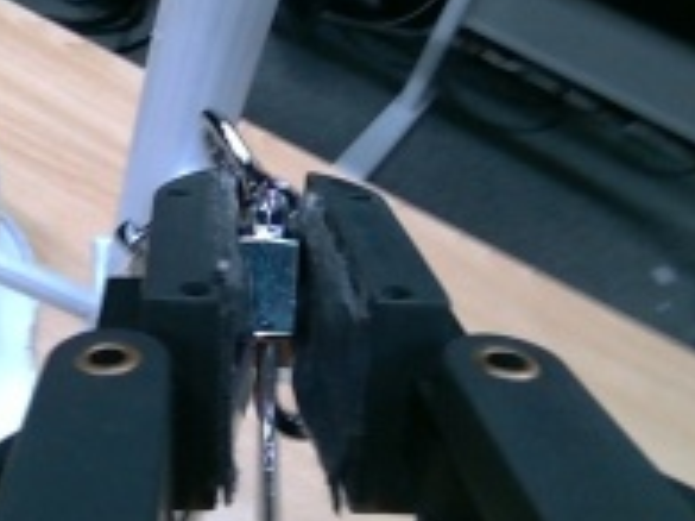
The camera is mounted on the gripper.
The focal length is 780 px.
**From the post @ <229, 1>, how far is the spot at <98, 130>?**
34.0 cm

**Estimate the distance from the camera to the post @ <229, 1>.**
13.1 cm

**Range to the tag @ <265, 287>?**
9.7 cm

